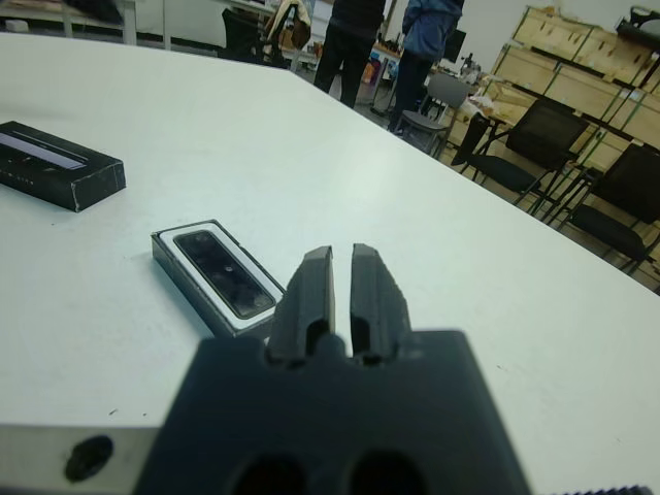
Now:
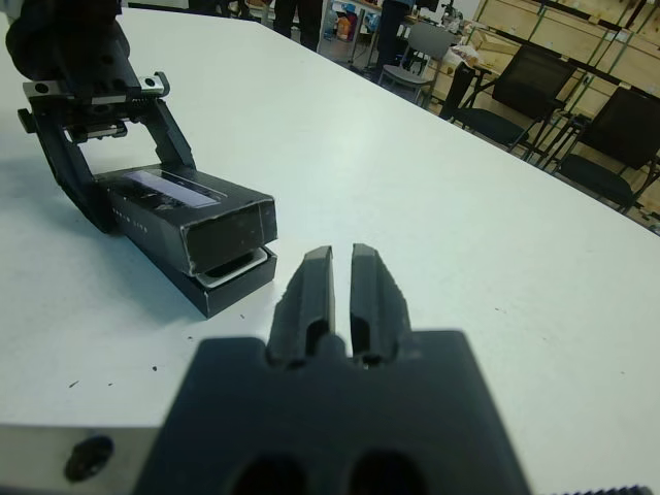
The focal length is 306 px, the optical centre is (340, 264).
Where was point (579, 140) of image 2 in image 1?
[591, 192]
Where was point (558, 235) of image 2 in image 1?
[561, 293]
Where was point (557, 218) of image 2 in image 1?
[561, 275]
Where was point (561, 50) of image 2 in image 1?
[575, 105]
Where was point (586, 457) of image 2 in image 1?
out of view
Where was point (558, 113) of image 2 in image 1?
[570, 165]
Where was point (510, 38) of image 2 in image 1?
[526, 92]
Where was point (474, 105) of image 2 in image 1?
[488, 152]
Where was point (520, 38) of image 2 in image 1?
[535, 92]
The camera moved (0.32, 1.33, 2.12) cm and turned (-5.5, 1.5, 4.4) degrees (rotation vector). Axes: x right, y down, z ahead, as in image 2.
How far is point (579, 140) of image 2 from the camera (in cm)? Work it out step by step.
Match in image 1: (591, 192)
Lens distortion: small
With the camera's turn undone = (591, 192) rotated by (5.5, -1.5, -4.4) degrees = (578, 143)
Shift in y = 143 − 140 = 3 px, too small to triangulate
Estimated depth ≈ 206.8 cm
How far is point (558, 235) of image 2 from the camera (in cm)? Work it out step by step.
Match in image 1: (561, 293)
Lens distortion: small
With the camera's turn undone = (561, 293) rotated by (5.5, -1.5, -4.4) degrees = (549, 247)
Shift in y = 247 − 235 = 12 px
Pixels from centre = 247 − 264 = -17 px
Depth = (focal length × move down − pixels from centre × move ahead) ÷ shift = (306 × 1.33 − (-17) × 2.12) ÷ 12 = (406.98 − (-36.04)) ÷ 12 = 443.02 ÷ 12 = 36.9 cm
